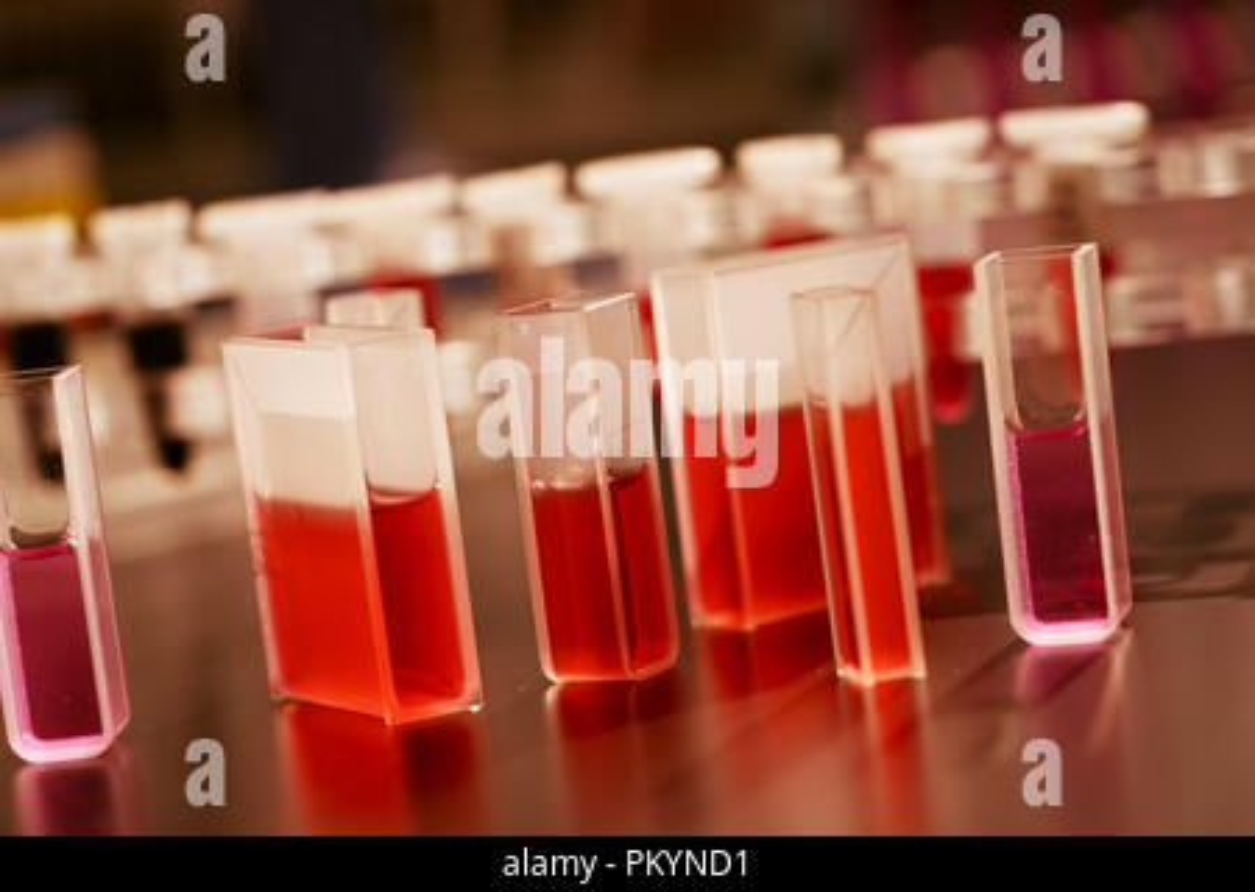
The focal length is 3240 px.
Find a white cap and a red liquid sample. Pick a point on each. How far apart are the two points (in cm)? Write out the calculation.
White cap: at (1075, 126), depth ~ 49.1 cm
Red liquid sample: at (865, 544), depth ~ 33.1 cm
Difference in the image plane ~ 7.3 cm
Depth difference = 49.1 - 33.1 = 16.0 cm
Distance = sqrt(difference in the image plane**2 + depth difference**2) = sqrt(7.3**2 + 16.0**2) = 17.6 cm
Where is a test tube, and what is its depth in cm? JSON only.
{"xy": [1055, 444], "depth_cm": 33.6}
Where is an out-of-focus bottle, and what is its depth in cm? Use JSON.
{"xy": [941, 229], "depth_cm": 45.6}
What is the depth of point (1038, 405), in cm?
33.6
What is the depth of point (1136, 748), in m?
0.310
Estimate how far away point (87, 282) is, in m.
0.555
